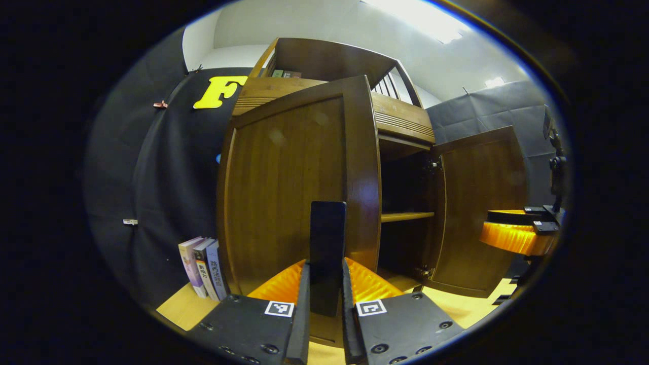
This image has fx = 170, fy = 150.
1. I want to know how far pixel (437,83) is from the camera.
Estimated at 156.6cm.
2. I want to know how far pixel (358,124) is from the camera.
Estimated at 15.5cm.
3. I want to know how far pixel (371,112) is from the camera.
Estimated at 14.8cm.
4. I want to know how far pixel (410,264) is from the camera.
Estimated at 46.1cm.
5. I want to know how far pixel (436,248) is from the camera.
Estimated at 36.3cm.
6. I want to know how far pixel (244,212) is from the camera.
Estimated at 22.6cm.
